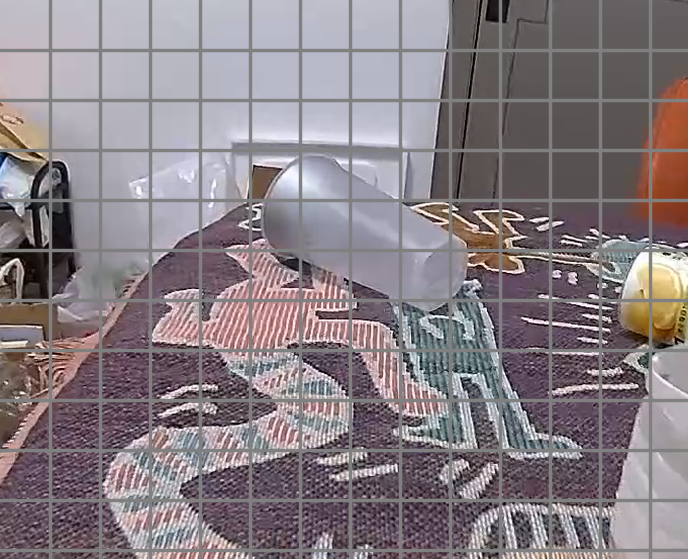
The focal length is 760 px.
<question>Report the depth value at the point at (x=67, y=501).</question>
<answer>32.5 centimeters, roughly.</answer>
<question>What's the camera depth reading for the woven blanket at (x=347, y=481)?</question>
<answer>Close to 33.6 centimeters.</answer>
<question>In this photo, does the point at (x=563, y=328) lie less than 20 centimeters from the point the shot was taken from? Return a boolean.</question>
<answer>false</answer>
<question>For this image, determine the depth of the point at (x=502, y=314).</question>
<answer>I'd say 51.3 centimeters.</answer>
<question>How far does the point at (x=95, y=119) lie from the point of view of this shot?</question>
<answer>Roughly 192.2 centimeters from the viewpoint.</answer>
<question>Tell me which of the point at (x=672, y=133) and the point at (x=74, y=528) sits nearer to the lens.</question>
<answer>The point at (x=74, y=528) is the nearer one.</answer>
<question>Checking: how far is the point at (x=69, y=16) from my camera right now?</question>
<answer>I'd estimate 182.4 centimeters.</answer>
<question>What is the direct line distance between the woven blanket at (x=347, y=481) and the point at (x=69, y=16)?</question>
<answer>About 184.7 centimeters apart.</answer>
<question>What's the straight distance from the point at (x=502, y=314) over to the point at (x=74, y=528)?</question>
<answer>Straight line: 32.2 centimeters.</answer>
